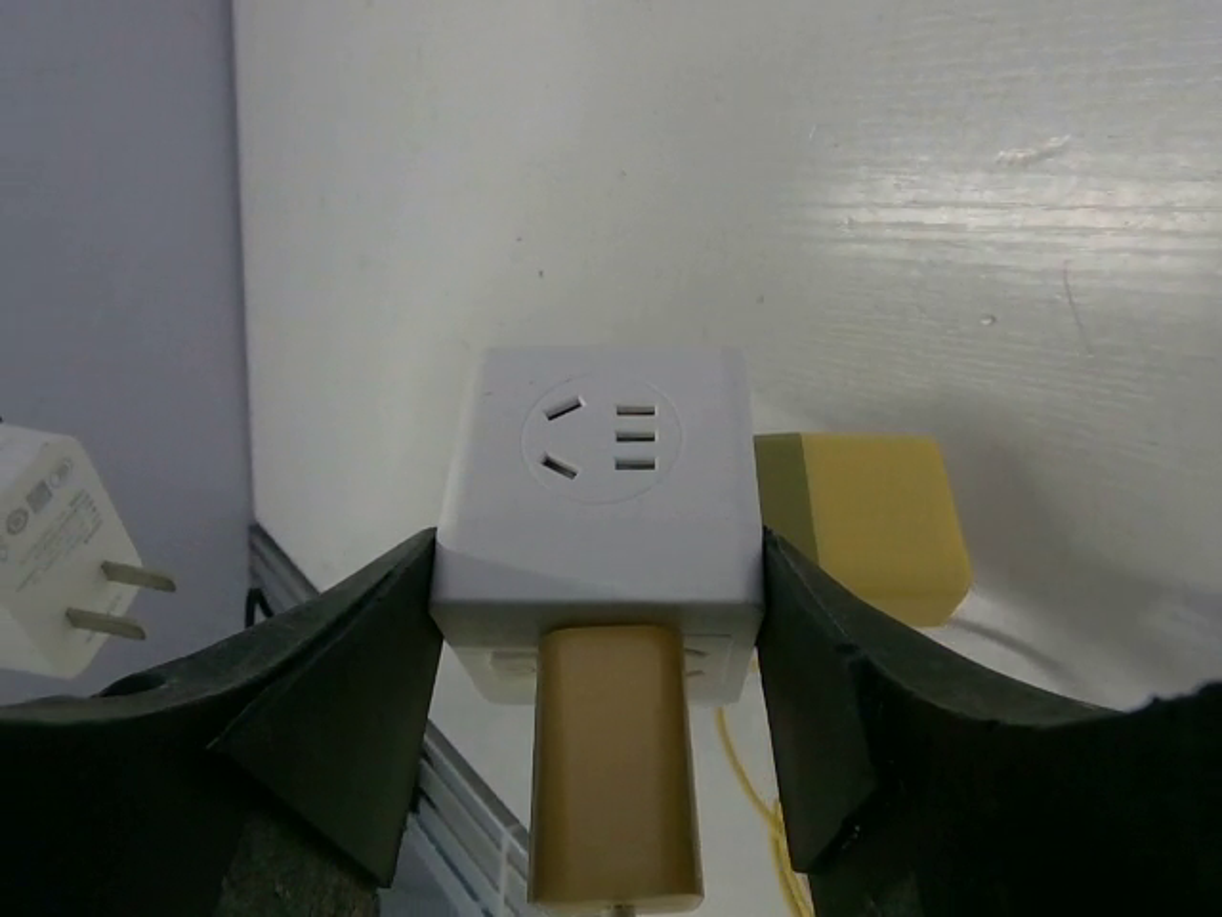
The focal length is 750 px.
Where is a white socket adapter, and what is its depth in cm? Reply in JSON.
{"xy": [604, 497], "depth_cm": 13.6}
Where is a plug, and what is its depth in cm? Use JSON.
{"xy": [73, 574], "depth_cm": 15.6}
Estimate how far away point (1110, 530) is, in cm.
16.6
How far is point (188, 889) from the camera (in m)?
0.067
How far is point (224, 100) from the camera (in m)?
0.672
